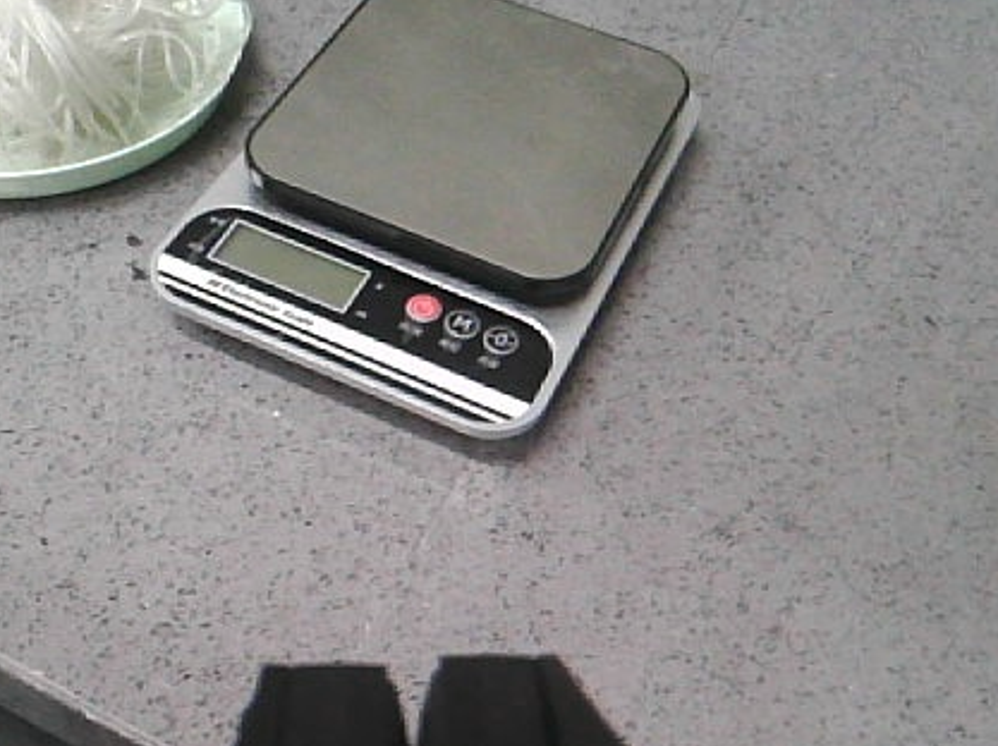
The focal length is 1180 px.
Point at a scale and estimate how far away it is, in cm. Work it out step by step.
Location: (422, 228)
Edges: (273, 106), (611, 281)
Apparent span = sqrt((611 - 273)**2 + (281 - 106)**2) = 381 px
Real span ~ 14.0 cm
Depth = focal length * real span / apparent span = 1180 * 14.0 / 381 = 43.4 cm
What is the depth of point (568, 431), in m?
0.40
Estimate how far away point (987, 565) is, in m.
0.38
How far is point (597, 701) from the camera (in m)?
0.34
